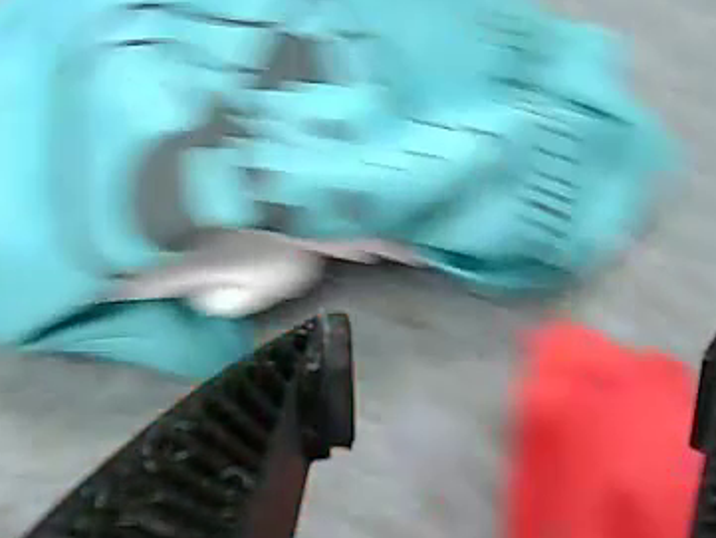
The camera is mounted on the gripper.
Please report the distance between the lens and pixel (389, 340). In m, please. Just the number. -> 0.303
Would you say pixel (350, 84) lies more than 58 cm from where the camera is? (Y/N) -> N
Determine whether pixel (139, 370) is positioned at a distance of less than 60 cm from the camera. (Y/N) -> Y
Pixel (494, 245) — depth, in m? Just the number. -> 0.276
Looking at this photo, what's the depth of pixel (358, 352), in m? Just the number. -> 0.300
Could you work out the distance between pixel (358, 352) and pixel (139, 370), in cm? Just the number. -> 6.9
